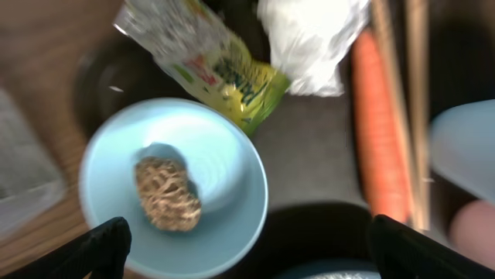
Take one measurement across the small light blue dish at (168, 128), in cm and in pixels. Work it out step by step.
Real size ≈ 12.1 cm
Edges: (80, 188), (267, 188)
Apparent size = 267 - 80 = 187 px
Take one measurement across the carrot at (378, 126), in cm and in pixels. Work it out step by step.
Real size ≈ 3.1 cm
Edges: (355, 130), (398, 123)
Apparent size = √((398 - 355)² + (130 - 123)²) = 44 px
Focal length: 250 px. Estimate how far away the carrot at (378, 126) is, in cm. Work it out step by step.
Distance = focal length · real size / apparent size = 250 · 3.1 / 44 = 17.6 cm
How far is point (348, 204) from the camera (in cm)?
20.3
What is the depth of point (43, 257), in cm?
6.3
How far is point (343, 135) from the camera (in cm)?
19.6
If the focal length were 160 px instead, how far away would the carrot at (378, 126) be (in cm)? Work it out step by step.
Distance = focal length · real size / apparent size = 160 · 3.1 / 44 = 11.3 cm
